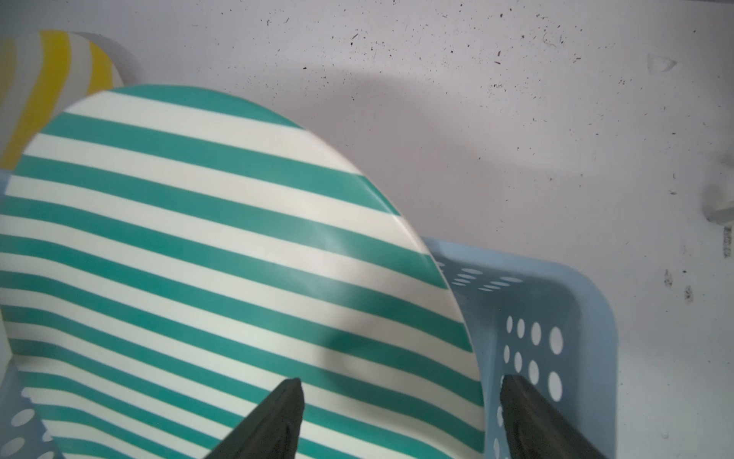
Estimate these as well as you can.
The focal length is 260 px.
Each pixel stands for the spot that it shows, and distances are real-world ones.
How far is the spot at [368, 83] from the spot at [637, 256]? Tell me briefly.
It's about 21.8 centimeters.
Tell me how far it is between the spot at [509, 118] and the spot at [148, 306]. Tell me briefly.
Best guess: 24.7 centimeters.
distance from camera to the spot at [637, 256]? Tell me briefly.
About 16.1 centimeters.
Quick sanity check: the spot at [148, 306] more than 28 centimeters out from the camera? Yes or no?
no
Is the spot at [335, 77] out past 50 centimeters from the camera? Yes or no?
no
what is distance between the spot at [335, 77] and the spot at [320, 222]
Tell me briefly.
My estimate is 16.4 centimeters.
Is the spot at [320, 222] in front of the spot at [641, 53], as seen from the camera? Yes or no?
yes
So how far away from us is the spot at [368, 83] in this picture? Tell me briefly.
I'd say 20.7 centimeters.
